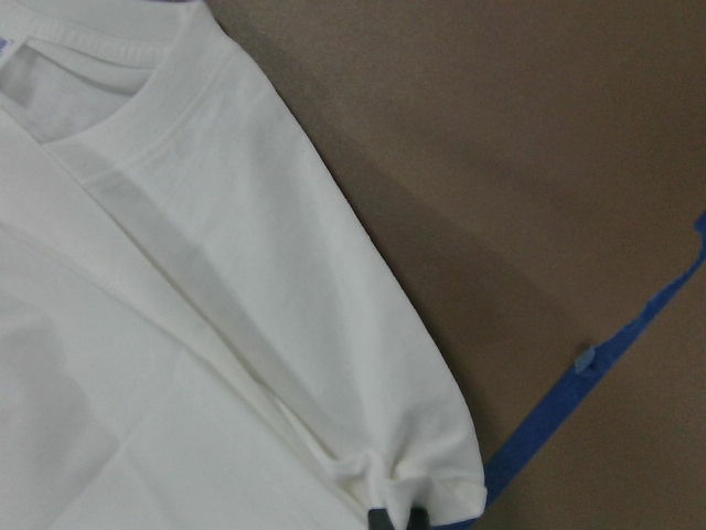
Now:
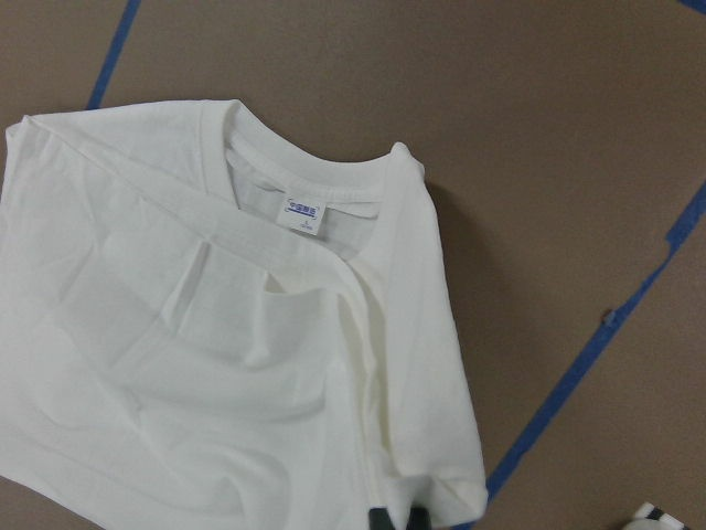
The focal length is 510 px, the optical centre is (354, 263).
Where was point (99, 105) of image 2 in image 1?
out of view
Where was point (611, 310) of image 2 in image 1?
[589, 347]
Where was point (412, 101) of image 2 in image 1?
out of view
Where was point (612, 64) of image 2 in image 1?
out of view
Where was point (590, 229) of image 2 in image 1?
[564, 198]
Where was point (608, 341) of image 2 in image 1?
[577, 404]
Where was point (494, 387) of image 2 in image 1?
hidden
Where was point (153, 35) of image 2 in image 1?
out of view
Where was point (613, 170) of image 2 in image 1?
[613, 98]
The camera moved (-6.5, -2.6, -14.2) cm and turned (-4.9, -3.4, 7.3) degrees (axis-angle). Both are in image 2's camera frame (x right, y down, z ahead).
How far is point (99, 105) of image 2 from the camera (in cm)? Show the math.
Same point in image 1: out of view, so can't triangulate
Depth by eye ≈ 38.7 cm
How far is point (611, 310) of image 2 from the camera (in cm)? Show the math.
Same point in image 1: (589, 347)
Lens distortion: small
Corrected for the turn = (589, 347) rotated by (4.9, 3.4, -7.3) degrees = (631, 272)
Disparity in y = 272 − 310 = -38 px
Pixels from centre = 272 − 263 = 9 px
Depth = (focal length × move down − pixels from centre × move ahead) ÷ disparity = (510 × (-2.6) − 9 × (-14.2)) ÷ (-38) = (-1326 − (-127.8)) ÷ (-38) = -1198.2 ÷ (-38) = 31.5 cm
